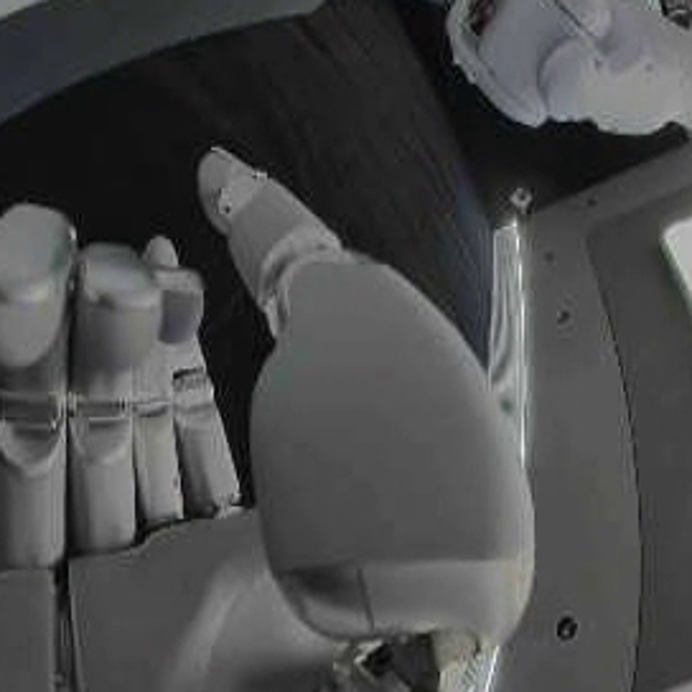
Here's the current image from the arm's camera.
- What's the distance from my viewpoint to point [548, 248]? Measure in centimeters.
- 234.7 cm
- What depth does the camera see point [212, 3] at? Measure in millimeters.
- 314 mm
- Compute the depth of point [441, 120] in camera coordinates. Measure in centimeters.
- 228.2 cm
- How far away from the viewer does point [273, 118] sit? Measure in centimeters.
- 94.5 cm
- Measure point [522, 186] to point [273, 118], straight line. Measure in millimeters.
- 2435 mm
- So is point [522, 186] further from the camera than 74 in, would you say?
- yes
